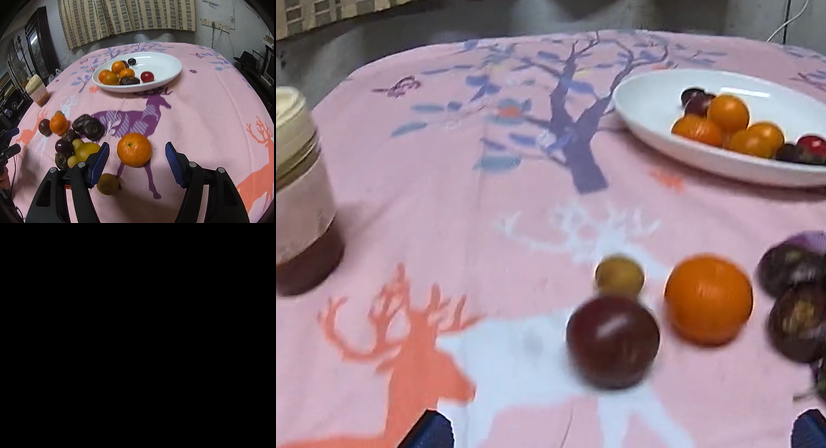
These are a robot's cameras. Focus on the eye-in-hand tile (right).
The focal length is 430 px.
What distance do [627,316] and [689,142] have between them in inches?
6.81

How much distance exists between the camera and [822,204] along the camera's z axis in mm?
292

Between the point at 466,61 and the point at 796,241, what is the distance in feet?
1.697

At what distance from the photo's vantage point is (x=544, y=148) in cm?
37.4

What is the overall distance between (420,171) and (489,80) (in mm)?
224

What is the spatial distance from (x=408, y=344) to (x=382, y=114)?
340 mm

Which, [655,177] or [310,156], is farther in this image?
[655,177]

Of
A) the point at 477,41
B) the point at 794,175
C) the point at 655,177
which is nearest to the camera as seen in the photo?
the point at 794,175

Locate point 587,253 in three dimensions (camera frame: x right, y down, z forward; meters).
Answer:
(0.022, 0.018, 0.258)

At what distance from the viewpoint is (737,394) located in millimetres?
172

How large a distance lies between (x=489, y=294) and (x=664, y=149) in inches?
7.11

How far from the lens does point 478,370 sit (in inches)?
7.60

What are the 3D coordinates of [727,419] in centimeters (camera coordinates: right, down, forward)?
(7.7, 8.5, 16.2)

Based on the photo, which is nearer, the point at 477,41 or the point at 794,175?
the point at 794,175

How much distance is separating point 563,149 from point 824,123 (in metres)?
0.289

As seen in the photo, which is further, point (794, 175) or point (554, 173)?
point (554, 173)

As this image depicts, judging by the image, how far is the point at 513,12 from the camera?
104.3cm

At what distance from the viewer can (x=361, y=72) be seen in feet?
2.012

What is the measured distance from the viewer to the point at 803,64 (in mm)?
636

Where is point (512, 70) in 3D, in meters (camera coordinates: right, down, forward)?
(-0.057, -0.206, 0.546)

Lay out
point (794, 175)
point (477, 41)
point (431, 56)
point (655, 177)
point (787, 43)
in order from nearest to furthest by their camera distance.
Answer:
1. point (794, 175)
2. point (655, 177)
3. point (431, 56)
4. point (477, 41)
5. point (787, 43)

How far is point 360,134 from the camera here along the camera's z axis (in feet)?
1.388

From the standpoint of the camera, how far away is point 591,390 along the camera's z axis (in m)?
0.181
